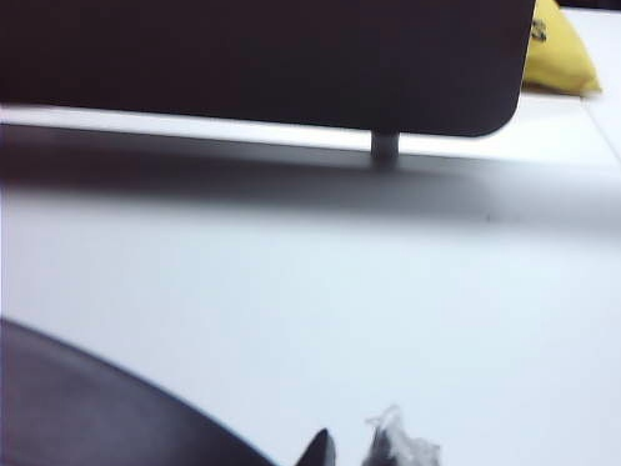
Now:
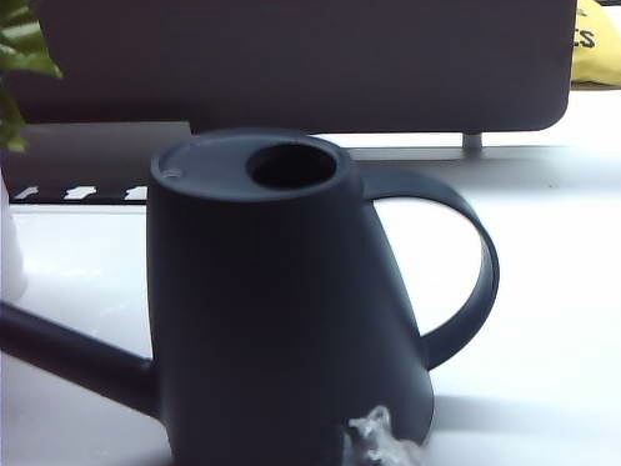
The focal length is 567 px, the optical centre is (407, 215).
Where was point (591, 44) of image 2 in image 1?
[542, 37]
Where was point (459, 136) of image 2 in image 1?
[367, 137]
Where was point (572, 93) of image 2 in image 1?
[521, 94]
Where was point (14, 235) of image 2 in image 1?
out of view
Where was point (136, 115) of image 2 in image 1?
out of view
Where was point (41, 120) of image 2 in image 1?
out of view
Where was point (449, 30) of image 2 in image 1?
out of view
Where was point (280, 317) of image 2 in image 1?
out of view
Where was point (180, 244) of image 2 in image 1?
out of view
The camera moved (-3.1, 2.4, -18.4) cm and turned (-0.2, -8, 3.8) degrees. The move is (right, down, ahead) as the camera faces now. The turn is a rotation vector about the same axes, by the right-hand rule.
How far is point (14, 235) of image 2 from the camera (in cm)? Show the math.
Same point in image 1: out of view, so can't triangulate
Depth by eye ≈ 44.9 cm
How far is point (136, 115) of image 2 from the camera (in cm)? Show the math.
Same point in image 1: out of view, so can't triangulate
Depth by eye ≈ 66.4 cm
